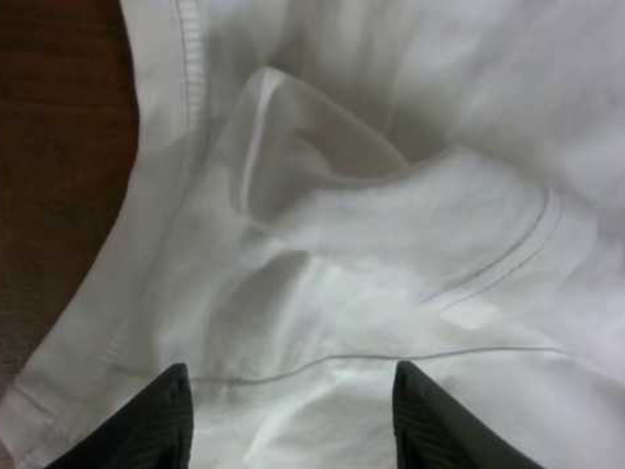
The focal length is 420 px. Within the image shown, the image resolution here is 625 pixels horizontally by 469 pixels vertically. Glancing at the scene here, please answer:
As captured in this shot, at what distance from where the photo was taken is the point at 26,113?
122 mm

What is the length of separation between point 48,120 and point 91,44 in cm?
2.6

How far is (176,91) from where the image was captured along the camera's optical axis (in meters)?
0.127

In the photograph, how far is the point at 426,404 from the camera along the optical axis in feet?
0.239

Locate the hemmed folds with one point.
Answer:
[373,235]

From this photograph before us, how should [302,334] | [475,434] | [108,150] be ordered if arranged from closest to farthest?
[475,434] → [108,150] → [302,334]

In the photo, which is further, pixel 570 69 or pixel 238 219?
pixel 570 69

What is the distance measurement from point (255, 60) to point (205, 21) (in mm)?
19

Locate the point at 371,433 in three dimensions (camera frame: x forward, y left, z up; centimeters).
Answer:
(16.8, -2.3, -7.9)

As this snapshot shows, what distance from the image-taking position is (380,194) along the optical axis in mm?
136

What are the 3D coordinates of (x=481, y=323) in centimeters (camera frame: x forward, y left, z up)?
(17.0, -6.7, -3.5)

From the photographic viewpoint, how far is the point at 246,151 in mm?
133

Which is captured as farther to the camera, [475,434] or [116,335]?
[116,335]

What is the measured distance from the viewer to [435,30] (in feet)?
0.476

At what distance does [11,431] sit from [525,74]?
21.7cm

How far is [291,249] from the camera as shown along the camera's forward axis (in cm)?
14.1

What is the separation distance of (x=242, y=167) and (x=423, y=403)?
89 mm

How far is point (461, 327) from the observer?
0.555ft
